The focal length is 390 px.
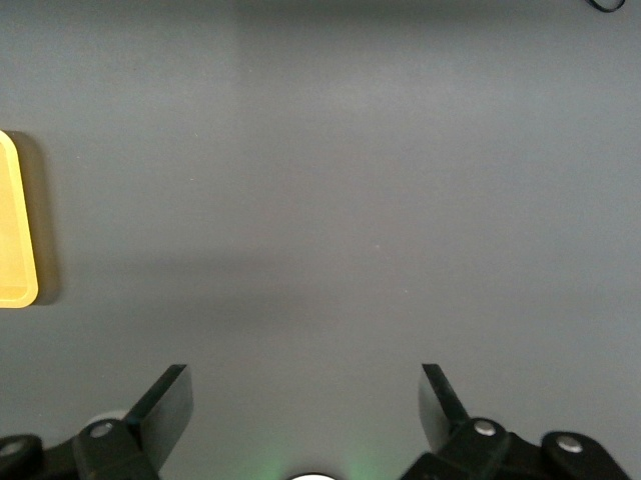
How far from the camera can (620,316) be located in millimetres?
624

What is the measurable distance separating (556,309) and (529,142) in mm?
273

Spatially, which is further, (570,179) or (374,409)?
(374,409)

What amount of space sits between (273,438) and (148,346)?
0.27m

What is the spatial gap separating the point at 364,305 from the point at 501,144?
0.31 m

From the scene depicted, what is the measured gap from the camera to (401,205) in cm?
57.5

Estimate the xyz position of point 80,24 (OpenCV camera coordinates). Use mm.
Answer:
(-322, -289, 510)

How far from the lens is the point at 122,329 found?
61.8cm

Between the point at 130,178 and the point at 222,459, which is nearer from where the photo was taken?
the point at 130,178

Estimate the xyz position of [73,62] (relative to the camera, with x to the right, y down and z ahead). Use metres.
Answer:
(-0.339, -0.244, 0.521)

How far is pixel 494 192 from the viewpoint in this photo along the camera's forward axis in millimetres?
572

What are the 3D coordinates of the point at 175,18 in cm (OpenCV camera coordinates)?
(-19.6, -29.7, 51.0)

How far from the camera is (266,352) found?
63.1cm

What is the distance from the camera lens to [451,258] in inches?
23.47

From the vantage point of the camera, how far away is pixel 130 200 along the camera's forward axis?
56.8cm

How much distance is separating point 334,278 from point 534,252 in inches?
12.29

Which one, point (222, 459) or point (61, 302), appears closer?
point (61, 302)

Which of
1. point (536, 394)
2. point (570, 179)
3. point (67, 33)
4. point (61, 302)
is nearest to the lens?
point (67, 33)

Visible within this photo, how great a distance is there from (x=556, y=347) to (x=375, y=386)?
30.7cm

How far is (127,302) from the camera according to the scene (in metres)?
0.61

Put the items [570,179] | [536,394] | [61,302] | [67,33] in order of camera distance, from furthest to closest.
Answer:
1. [536,394]
2. [61,302]
3. [570,179]
4. [67,33]

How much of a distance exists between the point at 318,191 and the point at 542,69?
1.157 feet

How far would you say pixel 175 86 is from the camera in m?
0.53
